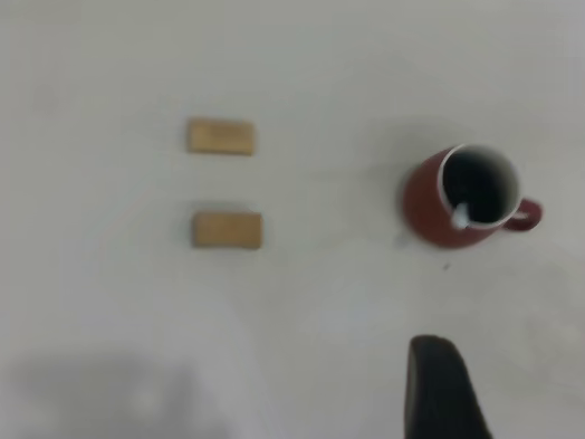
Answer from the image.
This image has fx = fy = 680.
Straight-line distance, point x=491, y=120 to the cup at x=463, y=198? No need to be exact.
0.11m
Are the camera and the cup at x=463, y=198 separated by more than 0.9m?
no
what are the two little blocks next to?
they're next to each other, off to the left of the dark red mug.
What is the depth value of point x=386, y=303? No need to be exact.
0.65m.
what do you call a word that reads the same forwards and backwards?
it's called a palindrome, like "level".
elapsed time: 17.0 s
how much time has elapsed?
17.0 seconds
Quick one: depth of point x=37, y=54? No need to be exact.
The depth is 0.65m.
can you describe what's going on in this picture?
a pale, mostly bare surface is seen from above, with two small brown rectangular blocks on the left and a dark red mug on the right. a black object, probably part of the gripper, pokes in at the bottom edge, and there's a soft shadow in the lower left. the picture is a bit blurry.
